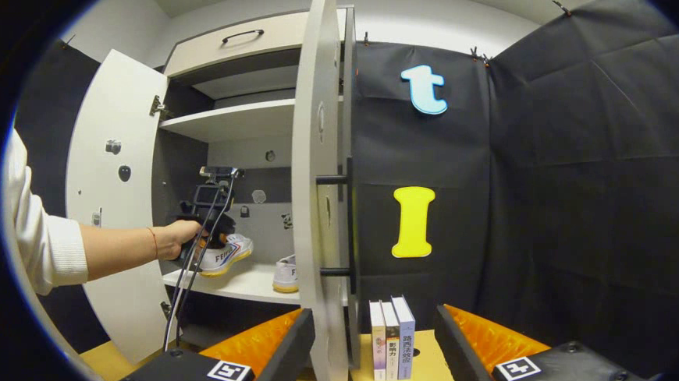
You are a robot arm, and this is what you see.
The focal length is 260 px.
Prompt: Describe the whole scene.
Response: A person's arm reaches into an open cabinet, holding a dark handheld device near a white shoe on a shelf, with another shoe beside it. To the right, a blue letter t and a yellow letter I hang on a black cloth backdrop above a few upright books. Two gripper fingers with orange inner surfaces and printed markers show at the bottom of the picture.

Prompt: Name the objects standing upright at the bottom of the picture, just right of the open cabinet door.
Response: They are a few books standing side by side.

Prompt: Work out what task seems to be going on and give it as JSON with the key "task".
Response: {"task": "placing or picking up a shoe on a cabinet shelf"}

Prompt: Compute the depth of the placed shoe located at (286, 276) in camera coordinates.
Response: 51.5 cm

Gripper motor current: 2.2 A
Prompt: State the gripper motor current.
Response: The gripper motor current is 2.2 A.

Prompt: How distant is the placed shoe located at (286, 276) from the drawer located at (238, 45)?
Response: 63.9 cm

